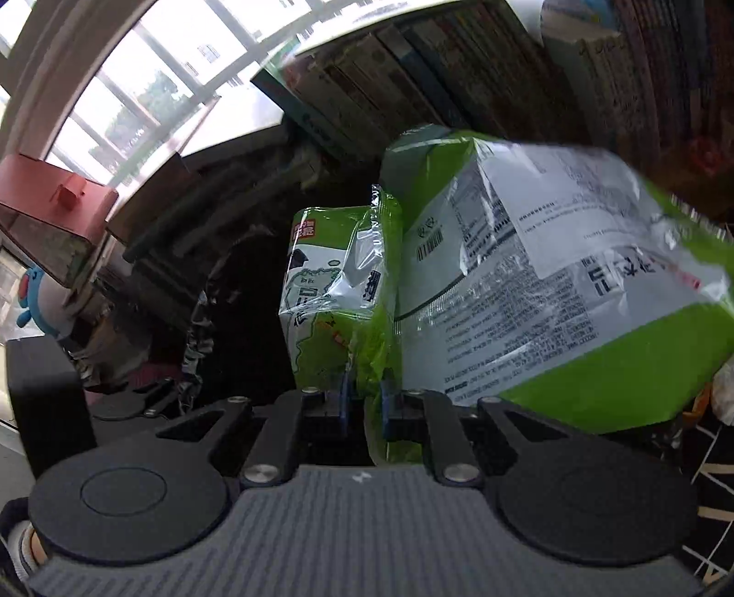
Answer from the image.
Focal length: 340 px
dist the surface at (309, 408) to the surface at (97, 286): 15.8 in.
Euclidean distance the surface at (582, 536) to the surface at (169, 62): 24.5 in.
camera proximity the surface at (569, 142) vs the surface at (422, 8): The surface at (422, 8).
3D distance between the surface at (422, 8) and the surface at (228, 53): 13.2 in.
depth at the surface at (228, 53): 15.1 in.
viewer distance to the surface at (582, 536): 1.3 in.
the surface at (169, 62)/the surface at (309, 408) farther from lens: The surface at (169, 62).
